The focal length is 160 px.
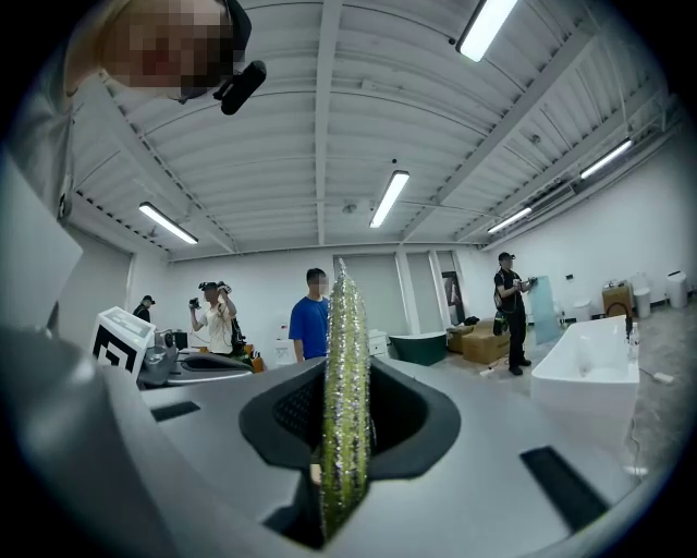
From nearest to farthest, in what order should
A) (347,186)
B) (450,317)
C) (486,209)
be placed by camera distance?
(347,186) → (486,209) → (450,317)

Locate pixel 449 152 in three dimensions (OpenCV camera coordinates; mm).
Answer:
(1208, -1567, 1588)

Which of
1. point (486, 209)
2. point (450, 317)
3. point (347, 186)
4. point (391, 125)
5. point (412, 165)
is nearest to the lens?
point (391, 125)

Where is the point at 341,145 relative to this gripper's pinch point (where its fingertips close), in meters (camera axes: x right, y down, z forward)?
(-0.107, -1.466, 1.381)

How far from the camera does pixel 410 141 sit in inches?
57.78

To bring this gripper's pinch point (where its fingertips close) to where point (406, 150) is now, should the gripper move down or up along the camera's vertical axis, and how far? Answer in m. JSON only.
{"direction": "up", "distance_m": 1.535}

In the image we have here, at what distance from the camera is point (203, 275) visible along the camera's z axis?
3040mm

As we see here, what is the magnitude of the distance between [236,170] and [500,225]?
4.90m

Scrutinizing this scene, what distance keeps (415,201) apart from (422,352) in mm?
2749

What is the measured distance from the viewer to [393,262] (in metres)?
4.02

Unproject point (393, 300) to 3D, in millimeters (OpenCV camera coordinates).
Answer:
(976, 527, 3796)

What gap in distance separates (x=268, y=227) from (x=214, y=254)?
1.59 meters

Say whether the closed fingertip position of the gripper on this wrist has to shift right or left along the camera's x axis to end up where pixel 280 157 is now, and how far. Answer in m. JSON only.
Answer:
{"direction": "left", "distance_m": 0.786}

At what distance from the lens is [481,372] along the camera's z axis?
194.4 centimetres

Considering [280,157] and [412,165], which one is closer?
[280,157]

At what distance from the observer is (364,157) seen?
1.67 m

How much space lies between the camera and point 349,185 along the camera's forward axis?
2.11m

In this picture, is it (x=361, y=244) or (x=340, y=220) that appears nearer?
(x=340, y=220)

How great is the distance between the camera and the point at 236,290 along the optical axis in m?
3.12

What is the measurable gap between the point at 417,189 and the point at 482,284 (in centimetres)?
365.2

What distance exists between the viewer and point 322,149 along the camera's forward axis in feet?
4.43

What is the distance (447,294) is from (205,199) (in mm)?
5485

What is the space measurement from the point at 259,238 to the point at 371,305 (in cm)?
283.0

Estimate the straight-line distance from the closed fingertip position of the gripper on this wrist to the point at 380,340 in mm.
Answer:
3000

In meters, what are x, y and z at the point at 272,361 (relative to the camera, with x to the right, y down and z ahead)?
(-1.580, 1.665, 2.909)

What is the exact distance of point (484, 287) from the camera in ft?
13.28

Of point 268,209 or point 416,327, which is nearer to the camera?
point 268,209
